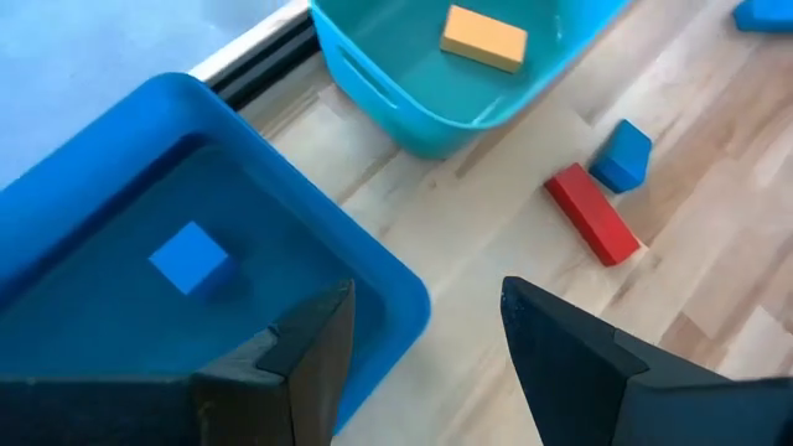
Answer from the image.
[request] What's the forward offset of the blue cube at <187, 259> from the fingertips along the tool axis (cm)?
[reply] Moving straight along its axis, the tool tip reaches the level of the blue cube at <187, 259> after 10.1 cm.
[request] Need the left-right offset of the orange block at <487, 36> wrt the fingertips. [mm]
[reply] The lateral shift required before the jaws line up with the orange block at <487, 36> is 54 mm to the right.
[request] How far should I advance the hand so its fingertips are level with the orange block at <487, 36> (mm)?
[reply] In the gripper's forward direction, the gap from the tips to the orange block at <487, 36> measures 228 mm.
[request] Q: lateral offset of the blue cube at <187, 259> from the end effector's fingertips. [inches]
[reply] The lateral move that lines the hand up with the blue cube at <187, 259> is 4.9 in to the left.
